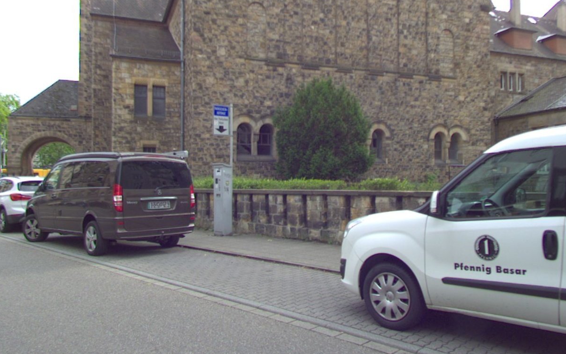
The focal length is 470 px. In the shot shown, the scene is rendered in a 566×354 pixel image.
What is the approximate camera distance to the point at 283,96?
21.3 meters

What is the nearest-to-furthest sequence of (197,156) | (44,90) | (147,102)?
(197,156) < (147,102) < (44,90)

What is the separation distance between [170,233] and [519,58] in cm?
2772

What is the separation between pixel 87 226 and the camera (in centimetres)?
912

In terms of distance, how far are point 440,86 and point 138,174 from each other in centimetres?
1957

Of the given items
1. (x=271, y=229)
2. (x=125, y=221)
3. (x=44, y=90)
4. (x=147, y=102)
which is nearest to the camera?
(x=125, y=221)

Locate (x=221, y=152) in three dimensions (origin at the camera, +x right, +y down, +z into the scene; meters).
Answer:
(-2.69, -1.03, 20.24)

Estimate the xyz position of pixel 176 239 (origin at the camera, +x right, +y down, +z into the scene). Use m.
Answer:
(-2.23, 1.28, 9.90)

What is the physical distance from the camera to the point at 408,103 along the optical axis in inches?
930

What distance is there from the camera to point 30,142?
4001cm

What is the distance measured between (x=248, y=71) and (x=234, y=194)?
32.8ft

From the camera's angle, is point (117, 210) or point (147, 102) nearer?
point (117, 210)

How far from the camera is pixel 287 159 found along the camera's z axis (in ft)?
63.3

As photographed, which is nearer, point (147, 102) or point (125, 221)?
point (125, 221)

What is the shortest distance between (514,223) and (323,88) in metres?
16.2

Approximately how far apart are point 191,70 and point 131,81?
330 cm

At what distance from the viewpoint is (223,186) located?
1142 cm

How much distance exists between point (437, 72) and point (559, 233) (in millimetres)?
22420

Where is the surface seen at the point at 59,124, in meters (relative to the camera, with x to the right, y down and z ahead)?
(-19.44, -4.48, 40.79)

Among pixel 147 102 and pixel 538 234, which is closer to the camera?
pixel 538 234

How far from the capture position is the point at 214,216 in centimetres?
1275

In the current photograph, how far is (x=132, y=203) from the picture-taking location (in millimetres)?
8635

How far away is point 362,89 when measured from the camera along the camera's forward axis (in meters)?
22.6
